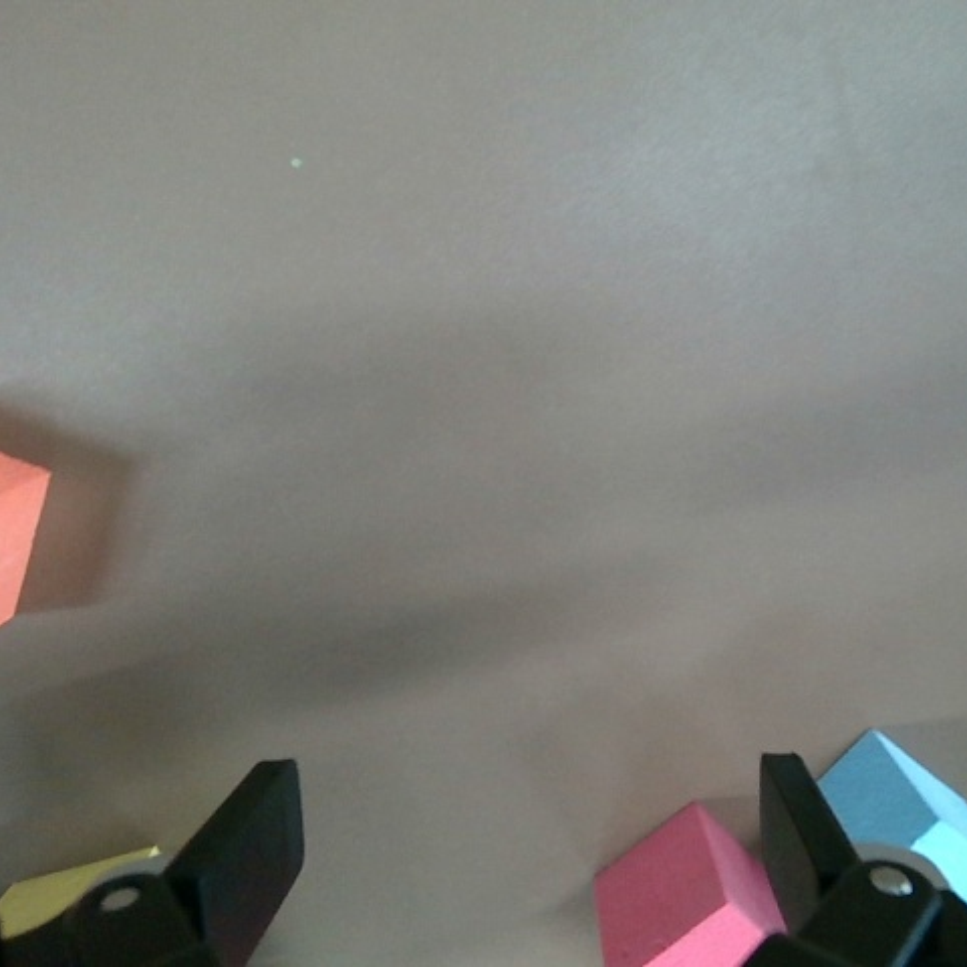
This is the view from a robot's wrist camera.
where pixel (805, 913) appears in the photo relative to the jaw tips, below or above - Below.
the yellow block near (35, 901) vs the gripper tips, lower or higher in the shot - Lower.
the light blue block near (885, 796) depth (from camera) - 30 centimeters.
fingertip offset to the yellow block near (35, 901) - 21 centimeters to the left / 12 centimeters down / 14 centimeters forward.
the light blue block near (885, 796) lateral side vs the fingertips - Right.
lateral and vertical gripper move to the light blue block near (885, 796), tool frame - 13 centimeters to the right / 8 centimeters down.
